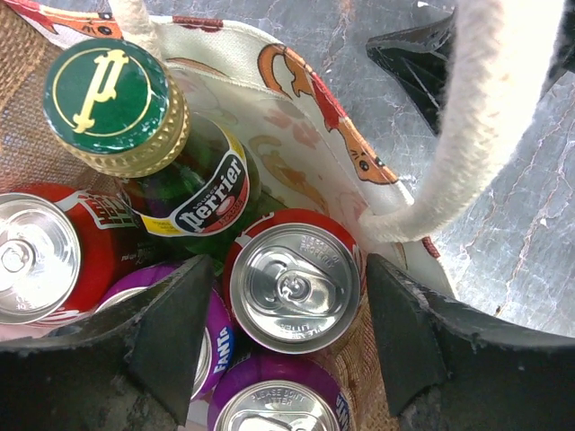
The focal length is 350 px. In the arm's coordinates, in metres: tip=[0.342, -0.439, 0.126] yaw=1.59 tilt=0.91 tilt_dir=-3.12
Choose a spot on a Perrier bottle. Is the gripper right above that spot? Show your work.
Perrier bottle: pixel (117, 109)
Where the gripper would land: (287, 259)
Error right in the image: about -0.031 m
Error up in the image: about 0.039 m
Image right, in the arm's axes = (cos(yaw), sin(yaw)) = (cos(1.59), sin(1.59)) = (-0.019, 1.000)
Image up, in the arm's axes = (-sin(yaw), cos(yaw)) = (-1.000, -0.019)
Move = error right * image right + error up * image up = -0.031 * (-0.019, 1.000) + 0.039 * (-1.000, -0.019) = (-0.038, -0.032) m
New position = tip + move = (0.342, -0.439) + (-0.038, -0.032) = (0.304, -0.471) m
Length of the move = sqrt((-0.038)^2 + (-0.032)^2) = 0.050 m
Lined up (within 0.02 m)? 0.050 >= 0.02, so no
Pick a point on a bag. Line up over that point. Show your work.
Bag: pixel (246, 81)
Where the gripper would land: (287, 259)
Error right in the image: about -0.015 m
Error up in the image: about 0.070 m
Image right, in the arm's axes = (cos(yaw), sin(yaw)) = (cos(1.59), sin(1.59)) = (-0.019, 1.000)
Image up, in the arm's axes = (-sin(yaw), cos(yaw)) = (-1.000, -0.019)
Move = error right * image right + error up * image up = -0.015 * (-0.019, 1.000) + 0.070 * (-1.000, -0.019) = (-0.070, -0.016) m
New position = tip + move = (0.342, -0.439) + (-0.070, -0.016) = (0.272, -0.455) m
Length of the move = sqrt((-0.070)^2 + (-0.016)^2) = 0.072 m
Lined up before moving (within 0.02 m)? 0.072 >= 0.02, so no
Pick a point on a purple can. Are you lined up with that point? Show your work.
Purple can: pixel (272, 391)
Where the gripper would land: (287, 259)
Error right in the image: about -0.006 m
Error up in the image: about -0.055 m
Image right, in the arm's axes = (cos(yaw), sin(yaw)) = (cos(1.59), sin(1.59)) = (-0.019, 1.000)
Image up, in the arm's axes = (-sin(yaw), cos(yaw)) = (-1.000, -0.019)
Move = error right * image right + error up * image up = -0.006 * (-0.019, 1.000) + (-0.055) * (-1.000, -0.019) = (0.055, -0.005) m
New position = tip + move = (0.342, -0.439) + (0.055, -0.005) = (0.397, -0.444) m
Length of the move = sqrt(0.055^2 + (-0.005)^2) = 0.055 m
Lined up (within 0.02 m)? 0.055 >= 0.02, so no
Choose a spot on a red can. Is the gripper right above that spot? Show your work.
Red can: pixel (70, 241)
Where the gripper would land: (287, 259)
Error right in the image: about -0.089 m
Error up in the image: about 0.009 m
Image right, in the arm's axes = (cos(yaw), sin(yaw)) = (cos(1.59), sin(1.59)) = (-0.019, 1.000)
Image up, in the arm's axes = (-sin(yaw), cos(yaw)) = (-1.000, -0.019)
Move = error right * image right + error up * image up = -0.089 * (-0.019, 1.000) + 0.009 * (-1.000, -0.019) = (-0.007, -0.089) m
New position = tip + move = (0.342, -0.439) + (-0.007, -0.089) = (0.335, -0.528) m
Length of the move = sqrt((-0.007)^2 + (-0.089)^2) = 0.089 m
Lined up (within 0.02 m)? 0.089 >= 0.02, so no
